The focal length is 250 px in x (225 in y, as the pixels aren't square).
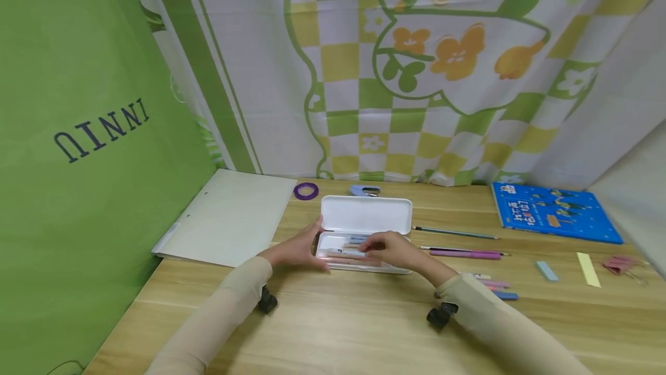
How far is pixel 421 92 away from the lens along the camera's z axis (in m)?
0.508

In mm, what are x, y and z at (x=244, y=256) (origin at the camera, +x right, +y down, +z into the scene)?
(-199, 180, 589)

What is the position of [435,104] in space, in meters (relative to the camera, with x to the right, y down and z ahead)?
(0.223, -0.193, 0.526)

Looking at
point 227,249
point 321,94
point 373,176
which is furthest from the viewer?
point 373,176

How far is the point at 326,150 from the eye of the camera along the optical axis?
647mm

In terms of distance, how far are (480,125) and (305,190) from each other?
446mm

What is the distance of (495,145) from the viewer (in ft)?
2.008

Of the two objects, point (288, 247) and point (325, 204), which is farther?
point (325, 204)

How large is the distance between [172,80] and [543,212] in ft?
2.970

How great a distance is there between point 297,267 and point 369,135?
373mm

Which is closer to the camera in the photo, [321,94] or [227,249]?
[321,94]

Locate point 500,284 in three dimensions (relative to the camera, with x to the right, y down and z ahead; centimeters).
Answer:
(31.9, 20.0, 46.7)

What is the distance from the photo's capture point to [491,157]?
639 millimetres

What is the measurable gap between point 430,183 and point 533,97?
0.303m

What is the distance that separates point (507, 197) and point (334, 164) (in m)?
0.449

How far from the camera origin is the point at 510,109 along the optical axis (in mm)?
497

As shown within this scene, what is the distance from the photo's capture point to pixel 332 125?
585mm

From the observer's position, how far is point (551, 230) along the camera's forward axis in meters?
0.557

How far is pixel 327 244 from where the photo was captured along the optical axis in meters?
0.558

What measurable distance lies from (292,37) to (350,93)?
0.155 metres

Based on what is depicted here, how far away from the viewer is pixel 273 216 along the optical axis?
65.2cm

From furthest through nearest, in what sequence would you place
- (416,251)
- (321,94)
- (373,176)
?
1. (373,176)
2. (321,94)
3. (416,251)

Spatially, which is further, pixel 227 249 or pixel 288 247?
pixel 227 249
